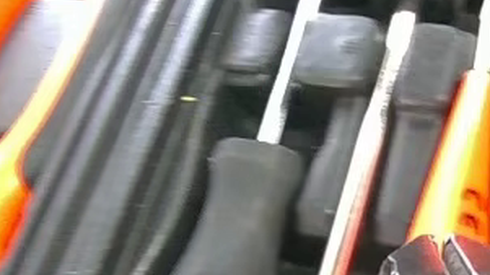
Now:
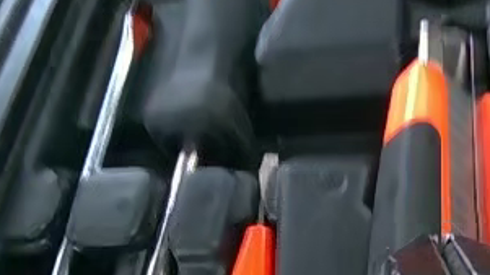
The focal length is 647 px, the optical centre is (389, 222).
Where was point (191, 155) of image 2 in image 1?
[411, 11]
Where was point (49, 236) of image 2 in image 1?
[267, 71]
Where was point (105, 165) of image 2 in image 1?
[321, 9]
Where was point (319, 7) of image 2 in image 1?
out of view
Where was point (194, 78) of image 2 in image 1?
out of view
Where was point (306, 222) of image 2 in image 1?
out of view
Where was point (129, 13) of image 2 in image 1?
out of view
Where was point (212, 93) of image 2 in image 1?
out of view
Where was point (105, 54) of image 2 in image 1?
out of view
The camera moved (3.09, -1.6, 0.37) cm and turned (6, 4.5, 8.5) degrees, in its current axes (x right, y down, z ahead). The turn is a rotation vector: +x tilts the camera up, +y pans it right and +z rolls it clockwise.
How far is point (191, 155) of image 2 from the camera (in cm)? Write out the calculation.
In image 1: (411, 11)
Lens distortion: small
Without the rotation = (411, 11) rotated by (-6, -4.5, -8.5) degrees = (335, 86)
Disparity in x = 335 − 191 = 144 px
Pixels from centre = 335 − 389 = -54 px
Depth = (focal length × move right − pixels from centre × move ahead) ÷ disparity = (647 × 3.09 − (-54) × 0.37) ÷ 144 = (1999.23 − (-19.98)) ÷ 144 = 2019.21 ÷ 144 = 14.0 cm
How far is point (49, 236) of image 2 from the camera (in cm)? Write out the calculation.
In image 1: (267, 71)
Lens distortion: small
Without the rotation = (267, 71) rotated by (-6, -4.5, -8.5) degrees = (200, 162)
Disparity in x = 200 − 49 = 151 px
Pixels from centre = 200 − 389 = -189 px
Depth = (focal length × move right − pixels from centre × move ahead) ÷ disparity = (647 × 3.09 − (-189) × 0.37) ÷ 151 = (1999.23 − (-69.93)) ÷ 151 = 2069.16 ÷ 151 = 13.7 cm
